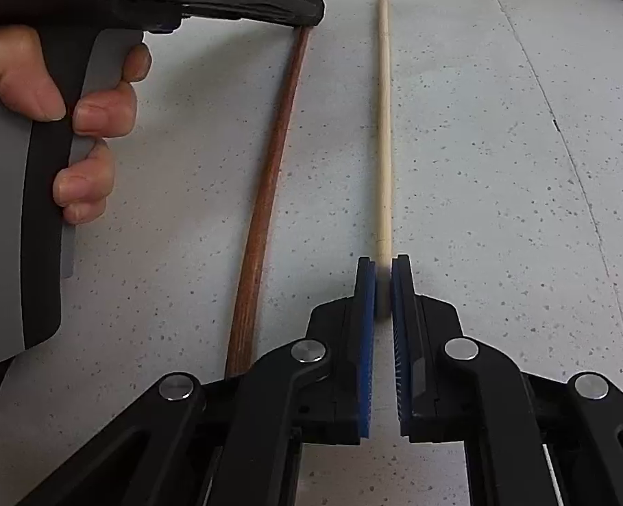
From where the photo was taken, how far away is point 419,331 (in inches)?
3.56

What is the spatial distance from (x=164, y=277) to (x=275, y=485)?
11.4 cm

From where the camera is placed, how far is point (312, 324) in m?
0.098

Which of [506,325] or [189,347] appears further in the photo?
[189,347]

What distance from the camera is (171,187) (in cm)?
17.7

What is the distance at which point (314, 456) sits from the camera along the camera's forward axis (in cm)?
11.6

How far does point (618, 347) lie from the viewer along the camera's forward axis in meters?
0.106

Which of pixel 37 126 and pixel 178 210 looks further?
pixel 178 210

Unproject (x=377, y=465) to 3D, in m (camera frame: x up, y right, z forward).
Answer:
(-0.063, 0.016, 0.111)

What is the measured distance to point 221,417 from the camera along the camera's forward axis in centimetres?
7.7

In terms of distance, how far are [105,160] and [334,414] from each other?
0.352 feet

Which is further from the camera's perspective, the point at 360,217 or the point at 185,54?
the point at 185,54

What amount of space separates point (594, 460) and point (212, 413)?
0.068 metres

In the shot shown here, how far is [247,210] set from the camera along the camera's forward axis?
0.162m

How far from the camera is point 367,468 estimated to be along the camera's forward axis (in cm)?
11.1

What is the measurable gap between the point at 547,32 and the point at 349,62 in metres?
0.111

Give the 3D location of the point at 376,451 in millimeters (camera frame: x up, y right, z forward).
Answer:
(-59, 16, 113)
